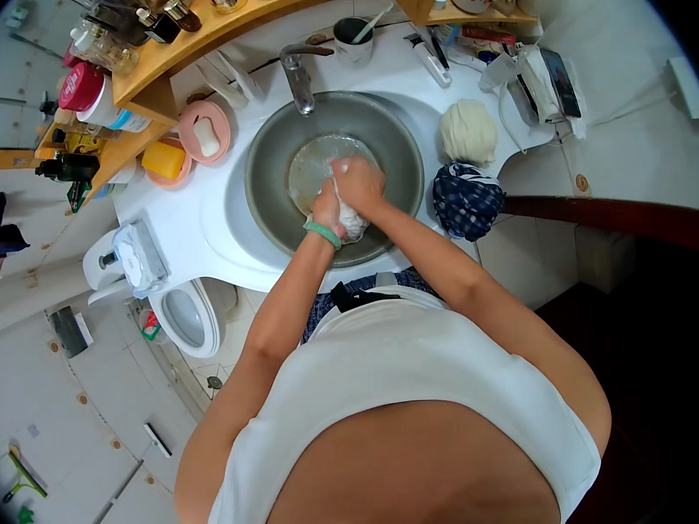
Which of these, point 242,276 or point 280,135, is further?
point 242,276

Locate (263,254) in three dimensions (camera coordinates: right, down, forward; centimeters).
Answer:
(-18.6, -1.6, 56.7)

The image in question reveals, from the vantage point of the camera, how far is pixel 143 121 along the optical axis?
298 mm

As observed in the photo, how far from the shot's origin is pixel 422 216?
0.591 m

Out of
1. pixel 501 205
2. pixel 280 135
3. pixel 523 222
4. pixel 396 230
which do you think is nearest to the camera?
pixel 396 230

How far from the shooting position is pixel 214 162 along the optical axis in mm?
513

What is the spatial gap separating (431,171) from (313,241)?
345mm

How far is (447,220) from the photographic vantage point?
50.2 centimetres

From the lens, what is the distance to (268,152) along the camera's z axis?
0.528 meters

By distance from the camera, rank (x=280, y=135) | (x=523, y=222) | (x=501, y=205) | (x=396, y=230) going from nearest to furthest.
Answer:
(x=396, y=230)
(x=501, y=205)
(x=280, y=135)
(x=523, y=222)

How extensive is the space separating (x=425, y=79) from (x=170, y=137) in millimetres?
597

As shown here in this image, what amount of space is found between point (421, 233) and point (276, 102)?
392 mm

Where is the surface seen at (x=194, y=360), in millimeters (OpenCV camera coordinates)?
(-1104, 720, 1616)

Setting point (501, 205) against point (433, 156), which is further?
point (433, 156)

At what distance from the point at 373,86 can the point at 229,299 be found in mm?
1297

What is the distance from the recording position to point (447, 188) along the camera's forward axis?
47.4 cm

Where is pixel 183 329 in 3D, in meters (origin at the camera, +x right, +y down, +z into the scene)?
(-0.849, 0.356, 1.170)

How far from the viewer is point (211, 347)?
44.69 inches

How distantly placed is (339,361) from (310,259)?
0.689 feet

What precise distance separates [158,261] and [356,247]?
1.596 ft

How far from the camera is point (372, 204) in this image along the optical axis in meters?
0.436

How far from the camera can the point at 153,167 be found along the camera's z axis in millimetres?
472

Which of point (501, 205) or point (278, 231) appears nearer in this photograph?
point (501, 205)
